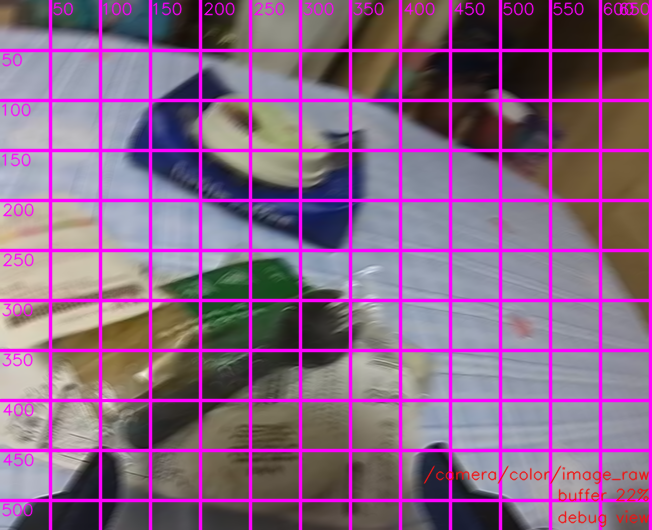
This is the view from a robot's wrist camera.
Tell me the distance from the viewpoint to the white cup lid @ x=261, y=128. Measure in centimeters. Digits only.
28
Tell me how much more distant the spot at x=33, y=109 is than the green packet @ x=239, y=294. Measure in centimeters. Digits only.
9
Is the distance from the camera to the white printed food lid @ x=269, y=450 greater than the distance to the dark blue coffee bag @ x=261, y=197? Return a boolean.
false
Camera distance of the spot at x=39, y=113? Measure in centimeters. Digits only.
28
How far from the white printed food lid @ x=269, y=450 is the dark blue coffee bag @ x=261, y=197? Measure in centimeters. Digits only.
17
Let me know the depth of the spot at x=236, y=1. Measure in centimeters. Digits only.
63
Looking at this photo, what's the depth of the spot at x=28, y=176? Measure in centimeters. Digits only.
23
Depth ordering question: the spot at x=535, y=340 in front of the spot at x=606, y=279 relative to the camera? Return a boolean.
true
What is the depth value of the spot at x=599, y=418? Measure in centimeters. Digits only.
32
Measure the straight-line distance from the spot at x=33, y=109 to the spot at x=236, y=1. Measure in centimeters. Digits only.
47
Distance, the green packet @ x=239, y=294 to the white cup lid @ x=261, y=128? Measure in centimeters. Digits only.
13
